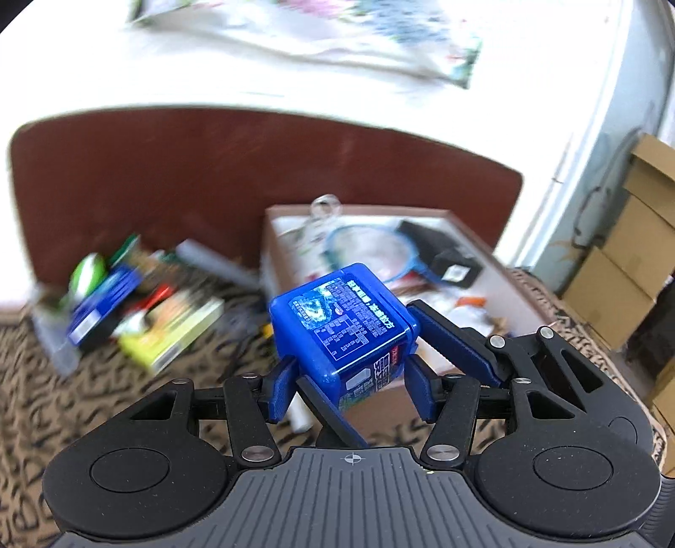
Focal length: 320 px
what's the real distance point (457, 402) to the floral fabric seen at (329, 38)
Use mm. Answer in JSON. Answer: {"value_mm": 368}
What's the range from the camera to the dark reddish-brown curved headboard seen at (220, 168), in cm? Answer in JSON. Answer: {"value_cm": 32.6}
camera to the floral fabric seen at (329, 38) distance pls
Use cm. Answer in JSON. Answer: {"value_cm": 27.1}
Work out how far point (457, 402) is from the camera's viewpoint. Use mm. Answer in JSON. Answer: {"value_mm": 81}
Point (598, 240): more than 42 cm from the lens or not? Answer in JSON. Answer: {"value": true}
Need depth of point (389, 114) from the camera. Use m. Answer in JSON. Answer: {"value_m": 0.400}
